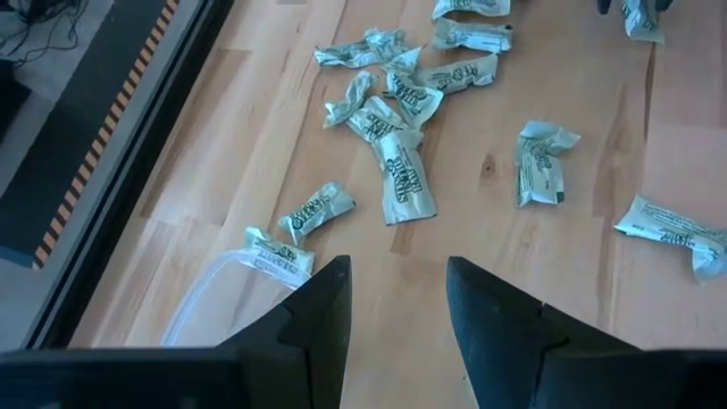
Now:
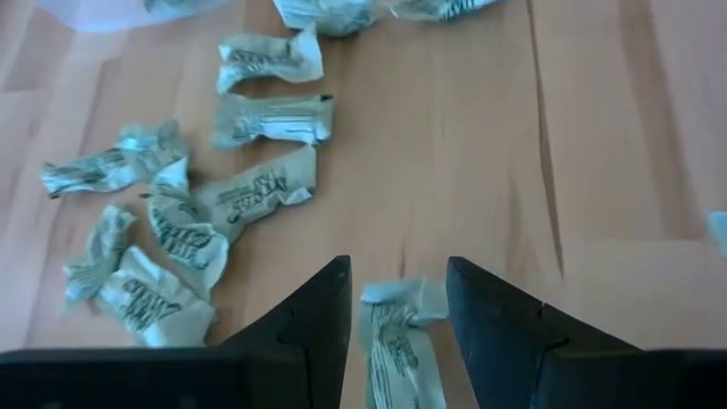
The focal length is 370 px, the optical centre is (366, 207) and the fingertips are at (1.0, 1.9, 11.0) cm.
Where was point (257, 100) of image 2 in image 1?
[461, 23]
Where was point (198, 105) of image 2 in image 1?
[416, 23]
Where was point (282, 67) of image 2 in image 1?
[482, 5]
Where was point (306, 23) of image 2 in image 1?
out of view
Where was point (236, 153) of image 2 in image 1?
[441, 55]
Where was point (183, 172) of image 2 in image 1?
[416, 55]
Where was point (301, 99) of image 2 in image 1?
[492, 26]
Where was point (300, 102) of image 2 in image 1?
[491, 27]
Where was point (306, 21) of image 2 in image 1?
out of view
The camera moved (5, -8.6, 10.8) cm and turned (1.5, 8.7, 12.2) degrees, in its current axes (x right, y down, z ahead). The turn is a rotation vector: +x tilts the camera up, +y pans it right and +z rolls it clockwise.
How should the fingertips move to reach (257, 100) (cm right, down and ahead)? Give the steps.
Same point in image 1: (461, 23)
Lens distortion: small
Without the rotation = (461, 23) rotated by (-1.5, -8.7, -12.2) degrees = (364, 29)
Parallax in x = 364 - 257 = 107 px
Pixels from centre = 364 - 366 = -2 px
Depth = (focal length * move right - pixels from centre * move ahead) / parallax = (370 * 5 - (-2) * 10.8) / 107 = (1850 - (-21.6)) / 107 = 1871.6 / 107 = 17.5 cm
Right of the camera = (x - centre x) * depth / focal length = (257 - 366) * 17.5 / 370 = -5.2 cm
Down from the camera = (y - centre y) * depth / focal length = (100 - 207) * 17.5 / 370 = -5.1 cm
Offset = (right, down, depth) - fingertips = (-5.2, -5.1, 17.5) - (1.0, 1.9, 11.0) = (-6.2, -7.0, 6.5) cm
Would the fingertips close on that exact spot? no
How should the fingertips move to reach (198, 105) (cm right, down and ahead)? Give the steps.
Same point in image 1: (416, 23)
Lens distortion: small
Without the rotation = (416, 23) rotated by (-1.5, -8.7, -12.2) degrees = (321, 35)
Parallax in x = 321 - 198 = 123 px
Pixels from centre = 321 - 366 = -45 px
Depth = (focal length * move right - pixels from centre * move ahead) / parallax = (370 * 5 - (-45) * 10.8) / 123 = (1850 - (-486)) / 123 = 2336 / 123 = 19.0 cm
Right of the camera ~ -8.8 cm
Down from the camera ~ -5.3 cm
Offset = (right, down, depth) - fingertips = (-8.8, -5.3, 19.0) - (1.0, 1.9, 11.0) = (-9.8, -7.2, 8.0) cm
Would the fingertips close on that exact spot? no
